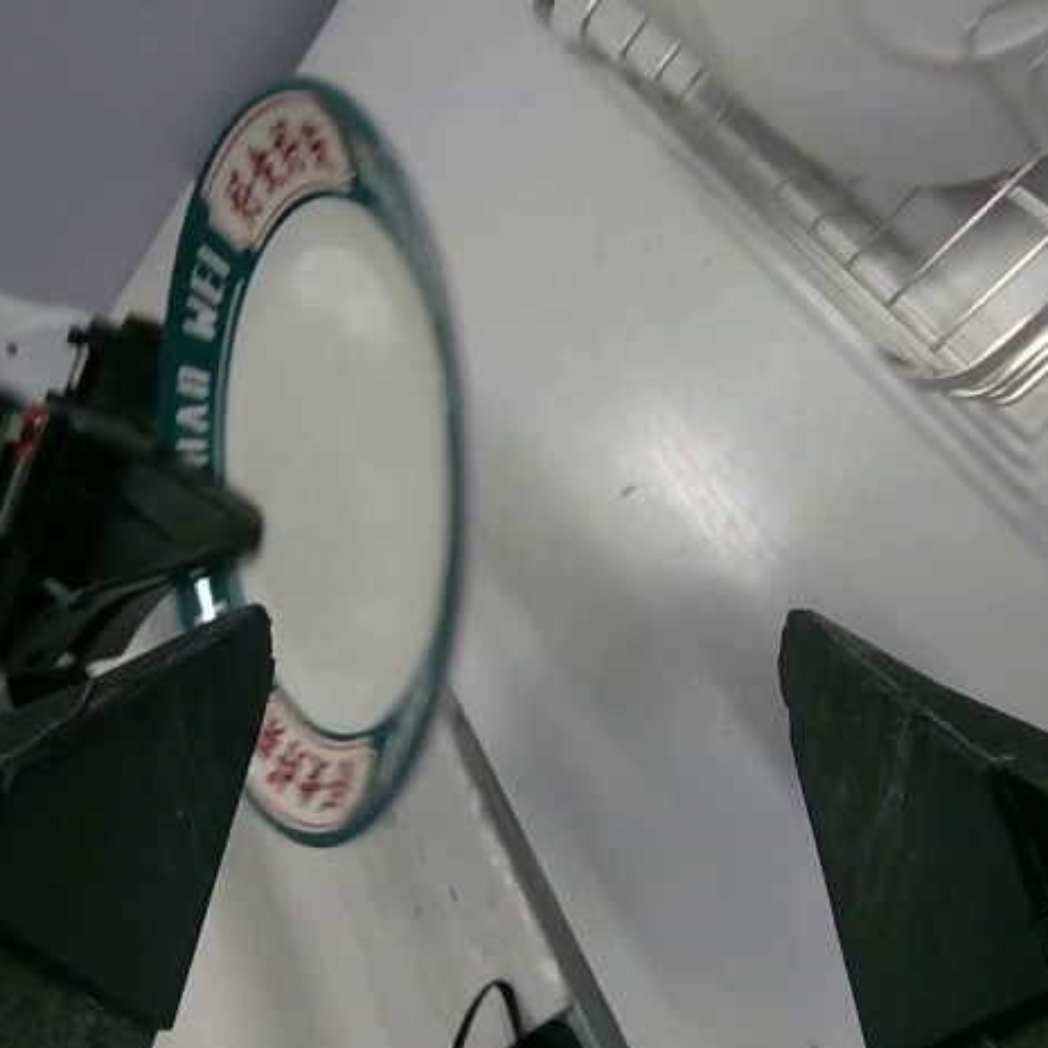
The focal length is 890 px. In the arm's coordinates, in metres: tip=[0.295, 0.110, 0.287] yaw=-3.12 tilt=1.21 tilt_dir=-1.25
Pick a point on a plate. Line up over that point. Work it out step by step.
Plate: pixel (307, 354)
Going straight down, the gripper lands at: (966, 683)
Gap right in the image ≈ -0.107 m
Gap up in the image ≈ 0.088 m
Image right, in the arm's axes = (cos(yaw), sin(yaw)) = (cos(-3.12), sin(-3.12)) = (-1.000, -0.022)
Image up, in the arm's axes = (-sin(yaw), cos(yaw)) = (0.022, -1.000)
Move = gap right · image right + gap up · image up = -0.107 · (-1.000, -0.022) + 0.088 · (0.022, -1.000) = (0.109, -0.086) m
New position = tip + move = (0.295, 0.110) + (0.109, -0.086) = (0.404, 0.024) m
Distance to move = √(0.109² + (-0.086)²) = 0.139 m
Already lined up (within 0.02 m)? 0.139 ≥ 0.02, so no
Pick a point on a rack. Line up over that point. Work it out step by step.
Rack: pixel (979, 285)
Going straight down, the gripper lands at: (966, 683)
Gap right in the image ≈ 0.023 m
Gap up in the image ≈ 0.170 m
Image right, in the arm's axes = (cos(yaw), sin(yaw)) = (cos(-3.12), sin(-3.12)) = (-1.000, -0.022)
Image up, in the arm's axes = (-sin(yaw), cos(yaw)) = (0.022, -1.000)
Move = gap right · image right + gap up · image up = 0.023 · (-1.000, -0.022) + 0.170 · (0.022, -1.000) = (-0.019, -0.171) m
New position = tip + move = (0.295, 0.110) + (-0.019, -0.171) = (0.276, -0.061) m
Distance to move = √((-0.019)² + (-0.171)²) = 0.172 m
Already lined up (within 0.02 m)? 0.172 ≥ 0.02, so no
